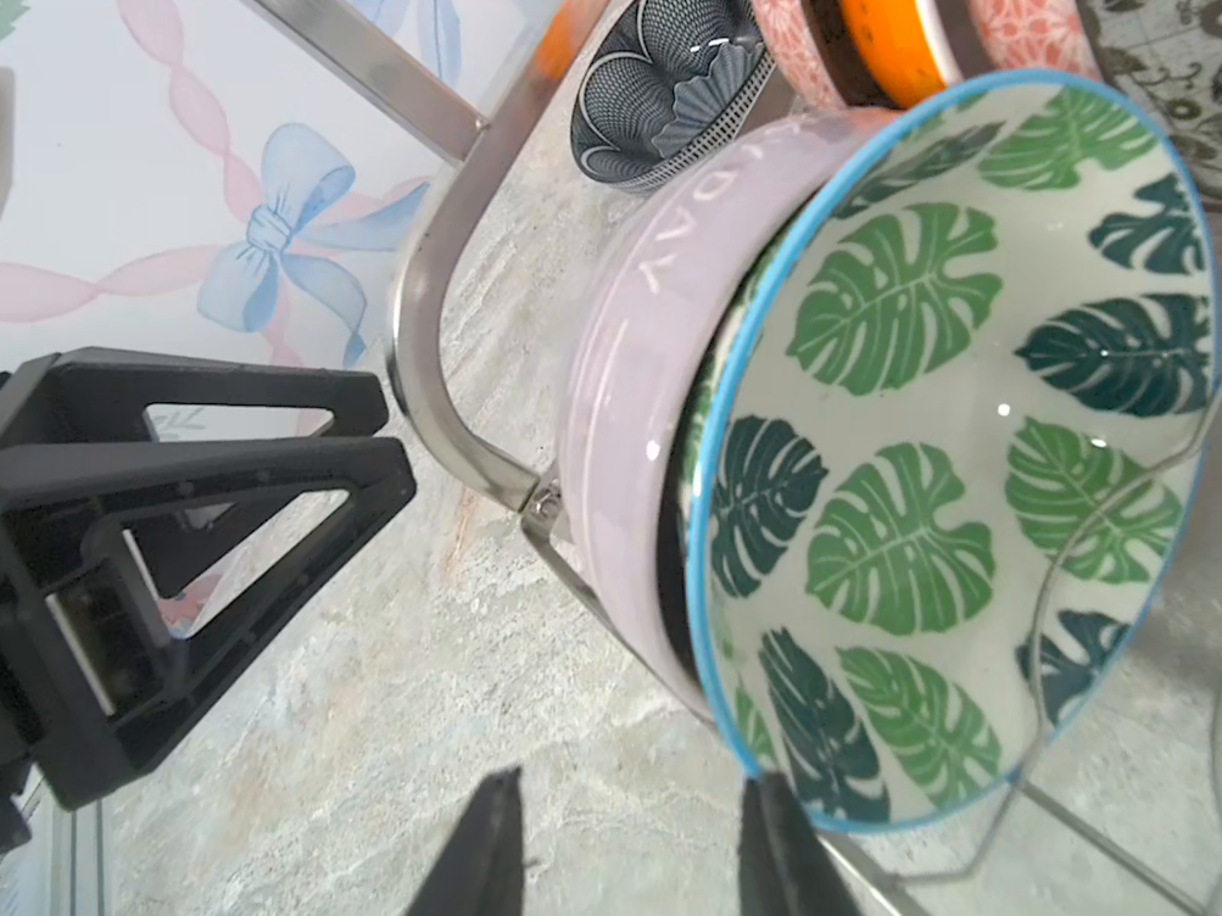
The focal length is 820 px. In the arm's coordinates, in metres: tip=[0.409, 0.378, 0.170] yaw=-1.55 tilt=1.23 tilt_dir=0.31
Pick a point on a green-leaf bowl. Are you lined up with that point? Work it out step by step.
Green-leaf bowl: at (966, 364)
Spot straight below the gripper: (1043, 914)
Gap right in the picture ≈ 0.034 m, ignoring height (the point only appears left of the landing spot because of the viewpoint)
Gap up in the picture ≈ 0.092 m
Picture right, in the arm's axes = (cos(yaw), sin(yaw)) = (cos(-1.55), sin(-1.55)) = (0.021, -1.000)
Picture up, in the arm's axes = (-sin(yaw), cos(yaw)) = (1.000, 0.021)
Move = gap right × picture right + gap up × picture up = 0.034 × (0.021, -1.000) + 0.092 × (1.000, 0.021) = (0.093, -0.032) m
Target = tip + move = (0.409, 0.378) + (0.093, -0.032) = (0.502, 0.346) m
Distance to move = √(0.093² + (-0.032)²) = 0.098 m
Lined up (within 0.02 m)? 0.098 ≥ 0.02, so no
